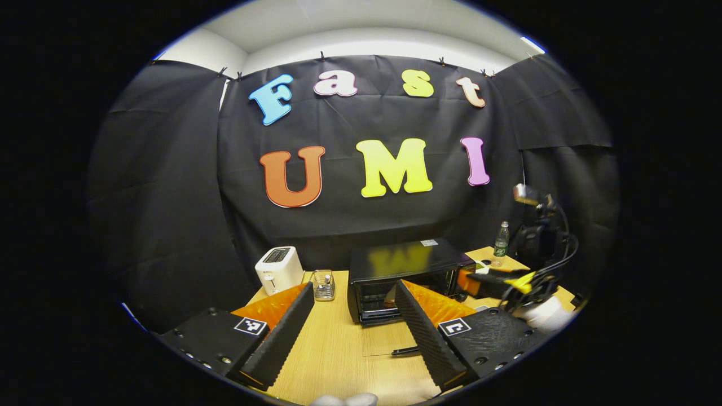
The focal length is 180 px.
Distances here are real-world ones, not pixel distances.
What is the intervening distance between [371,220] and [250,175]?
0.609 meters

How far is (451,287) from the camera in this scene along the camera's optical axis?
0.386 metres

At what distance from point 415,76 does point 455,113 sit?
32.5 centimetres

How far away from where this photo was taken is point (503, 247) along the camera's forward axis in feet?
1.635

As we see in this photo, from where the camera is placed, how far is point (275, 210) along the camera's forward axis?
2.454 feet

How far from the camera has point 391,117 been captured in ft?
2.433

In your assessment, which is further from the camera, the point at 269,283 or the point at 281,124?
the point at 281,124

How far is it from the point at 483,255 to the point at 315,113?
106.3 cm

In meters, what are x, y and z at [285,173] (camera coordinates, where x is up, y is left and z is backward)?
(0.171, 0.322, -0.742)

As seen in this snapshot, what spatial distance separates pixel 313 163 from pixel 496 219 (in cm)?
101.7

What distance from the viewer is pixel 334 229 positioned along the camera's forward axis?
75.6 centimetres

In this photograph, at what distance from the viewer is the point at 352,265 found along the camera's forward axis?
1.473 feet

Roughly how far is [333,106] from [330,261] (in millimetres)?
816

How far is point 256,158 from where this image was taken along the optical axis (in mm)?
716

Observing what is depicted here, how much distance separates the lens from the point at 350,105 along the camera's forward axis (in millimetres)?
715

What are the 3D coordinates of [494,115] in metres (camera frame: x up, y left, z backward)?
(0.615, -0.803, -0.691)

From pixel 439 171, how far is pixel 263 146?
0.844 meters

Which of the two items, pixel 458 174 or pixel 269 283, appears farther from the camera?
pixel 458 174

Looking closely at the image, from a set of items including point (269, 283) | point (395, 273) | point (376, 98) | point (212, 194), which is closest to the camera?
point (395, 273)

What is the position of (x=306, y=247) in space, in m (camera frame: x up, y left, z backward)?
(-0.203, 0.230, -0.762)

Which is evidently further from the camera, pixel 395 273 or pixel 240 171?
pixel 240 171

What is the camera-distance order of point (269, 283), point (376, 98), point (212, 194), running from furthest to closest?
point (376, 98)
point (212, 194)
point (269, 283)

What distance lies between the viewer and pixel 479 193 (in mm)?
769
